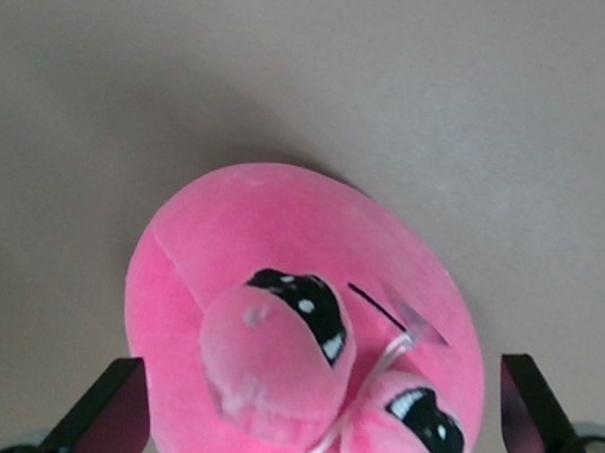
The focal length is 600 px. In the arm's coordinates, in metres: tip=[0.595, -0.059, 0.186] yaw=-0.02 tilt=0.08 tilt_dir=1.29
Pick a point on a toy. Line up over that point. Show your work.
Toy: at (314, 319)
Going straight down, the gripper lands at: (326, 345)
Error right in the picture ~ -0.003 m
Error up in the picture ~ 0.006 m
Picture right, in the arm's axes = (cos(yaw), sin(yaw)) = (cos(-0.02), sin(-0.02)) = (1.000, -0.020)
Picture up, in the arm's axes = (-sin(yaw), cos(yaw)) = (0.020, 1.000)
Move = error right * picture right + error up * picture up = -0.003 * (1.000, -0.020) + 0.006 * (0.020, 1.000) = (-0.003, 0.006) m
Goal = tip + move = (0.595, -0.059) + (-0.003, 0.006) = (0.592, -0.053) m
Length of the move = sqrt((-0.003)**2 + 0.006**2) = 0.007 m
Lined up before the move (within 0.02 m)? 0.007 < 0.02, so yes
